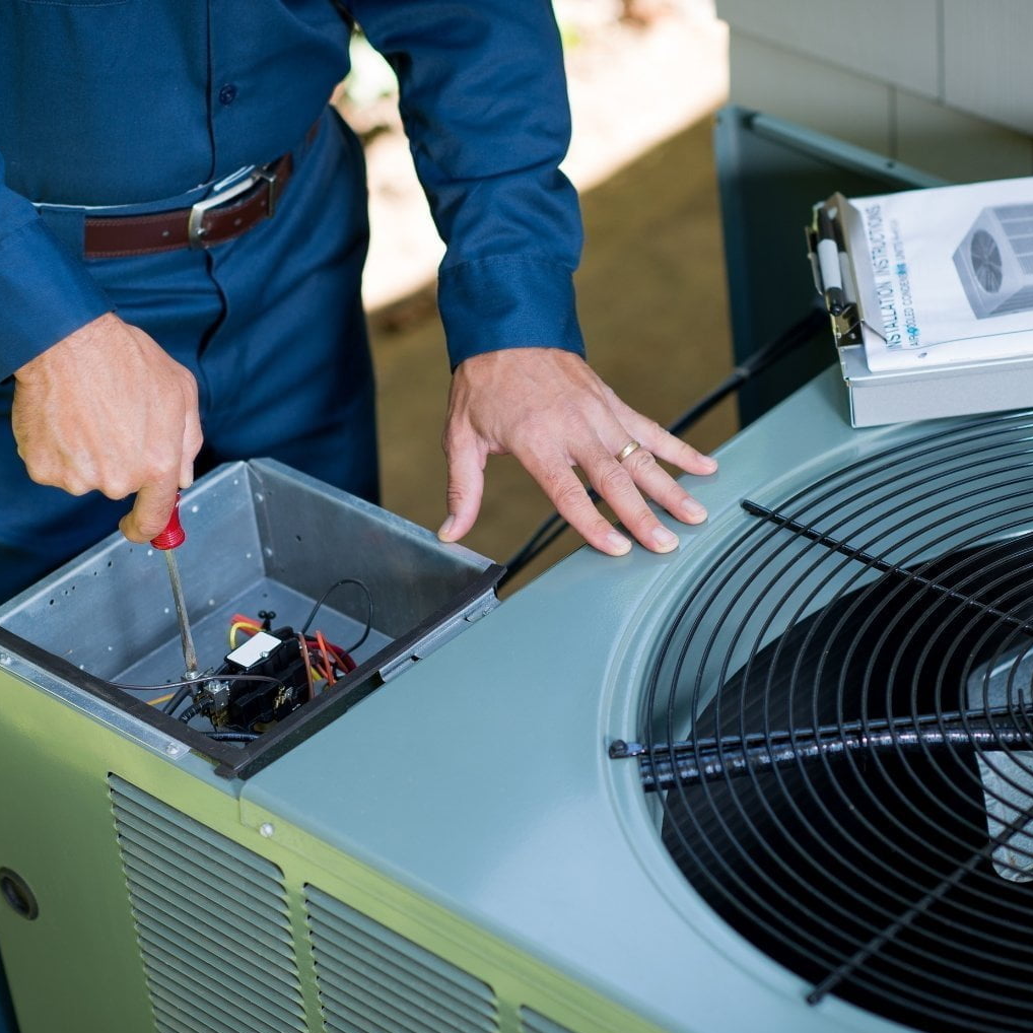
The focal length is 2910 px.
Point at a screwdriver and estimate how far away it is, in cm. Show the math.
Pixel: (173, 578)
Edges: (175, 495), (191, 676)
Apparent span = sqrt((191 - 175)^2 + (676 - 495)^2) = 182 px
Physical span: about 10.6 cm
Depth = focal length * physical span / apparent span = 2910 * 10.6 / 182 = 169.5 cm
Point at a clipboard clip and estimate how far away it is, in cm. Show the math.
Pixel: (835, 267)
Edges: (826, 199), (847, 345)
Apparent span = sqrt((847 - 826)^2 + (345 - 199)^2) = 148 px
Physical span: about 9.3 cm
Depth = focal length * physical span / apparent span = 2910 * 9.3 / 148 = 182.9 cm
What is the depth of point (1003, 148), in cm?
216.6
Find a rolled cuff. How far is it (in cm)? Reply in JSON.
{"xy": [0, 310], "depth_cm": 170.5}
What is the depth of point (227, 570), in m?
1.829
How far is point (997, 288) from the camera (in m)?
1.765
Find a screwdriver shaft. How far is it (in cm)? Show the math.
Pixel: (182, 613)
Edges: (168, 549), (194, 676)
Apparent span = sqrt((194 - 168)^2 + (676 - 549)^2) = 130 px
Physical span: about 7.7 cm
Depth = focal length * physical span / apparent span = 2910 * 7.7 / 130 = 172.4 cm
